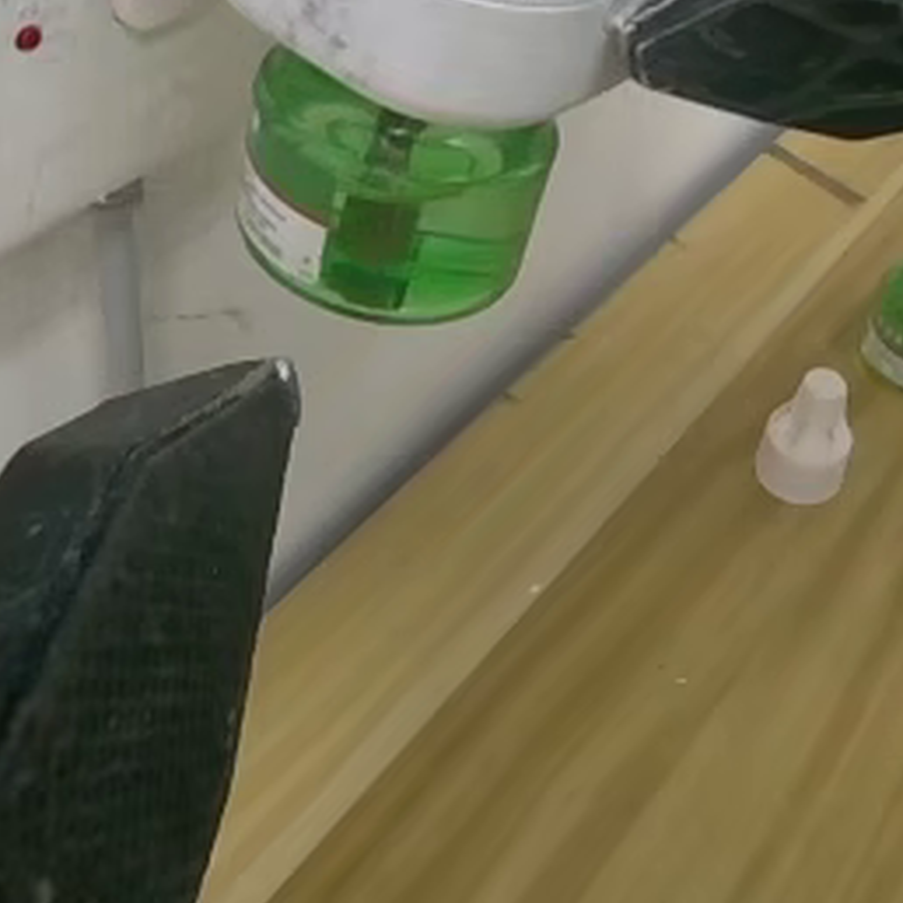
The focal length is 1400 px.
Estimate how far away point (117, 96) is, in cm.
19.8
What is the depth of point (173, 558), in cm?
7.7
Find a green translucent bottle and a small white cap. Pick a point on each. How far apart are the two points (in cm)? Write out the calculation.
Green translucent bottle: pixel (383, 215), depth ~ 17.7 cm
Small white cap: pixel (810, 442), depth ~ 40.7 cm
Gap in the image plane ~ 9.7 cm
Depth gap = 40.7 - 17.7 = 23.0 cm
Total distance = sqrt(gap in the image plane**2 + depth gap**2) = sqrt(9.7**2 + 23.0**2) = 25.0 cm
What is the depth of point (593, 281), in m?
0.48
